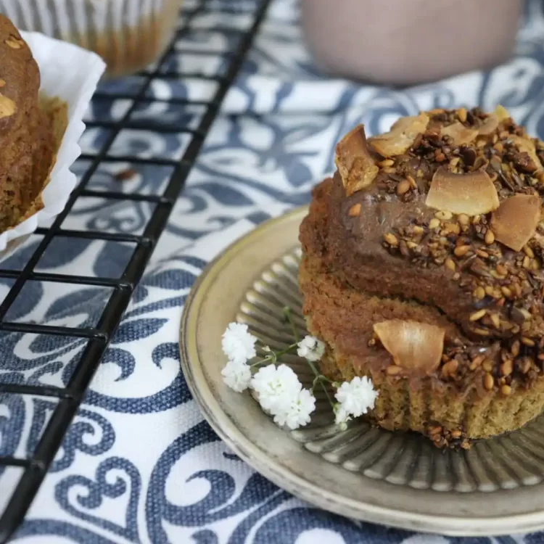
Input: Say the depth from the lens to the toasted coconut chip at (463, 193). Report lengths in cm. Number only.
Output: 30.0
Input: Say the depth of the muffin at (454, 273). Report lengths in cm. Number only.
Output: 29.3
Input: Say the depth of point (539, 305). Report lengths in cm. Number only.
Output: 29.4
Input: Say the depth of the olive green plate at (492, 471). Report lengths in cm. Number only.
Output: 29.3
